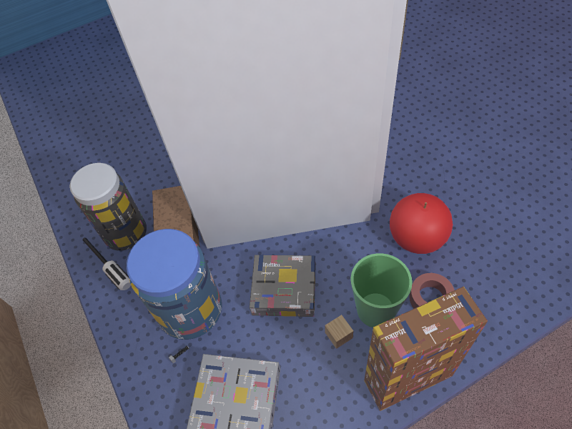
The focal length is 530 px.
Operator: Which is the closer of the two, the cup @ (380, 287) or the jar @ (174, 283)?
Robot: The jar.
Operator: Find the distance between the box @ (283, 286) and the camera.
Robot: 66.3 cm.
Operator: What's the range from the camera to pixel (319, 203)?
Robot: 68.3 cm.
